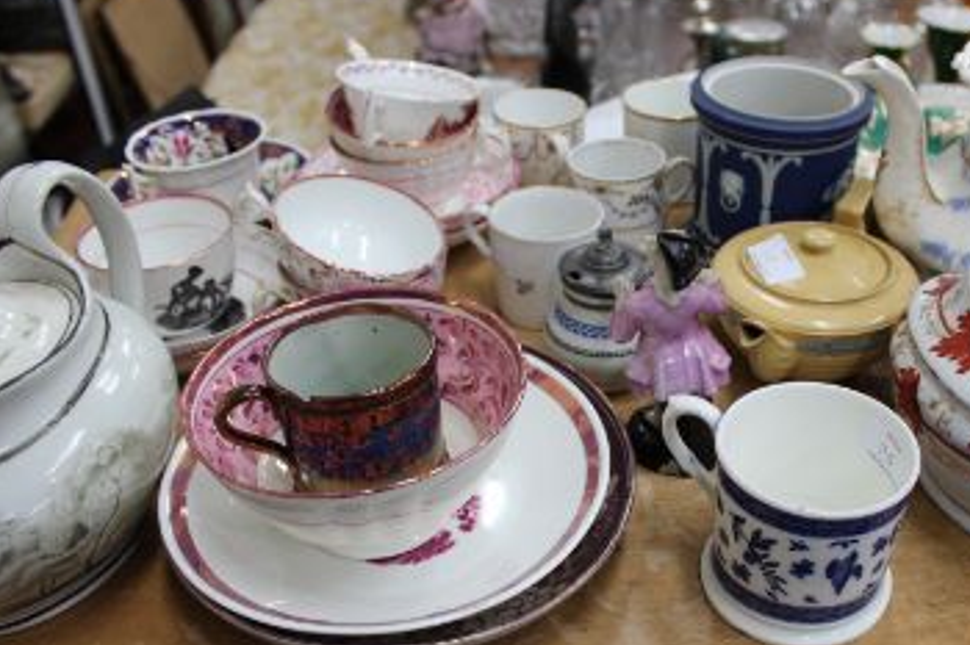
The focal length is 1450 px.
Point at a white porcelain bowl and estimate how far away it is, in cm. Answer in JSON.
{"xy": [383, 505], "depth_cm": 62.4}
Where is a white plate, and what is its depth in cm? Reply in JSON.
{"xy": [419, 577], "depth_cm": 66.9}
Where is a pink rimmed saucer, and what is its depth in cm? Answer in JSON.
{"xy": [497, 613], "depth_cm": 65.2}
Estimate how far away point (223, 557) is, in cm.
67.0
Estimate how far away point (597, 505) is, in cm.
69.1
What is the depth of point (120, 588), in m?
0.692
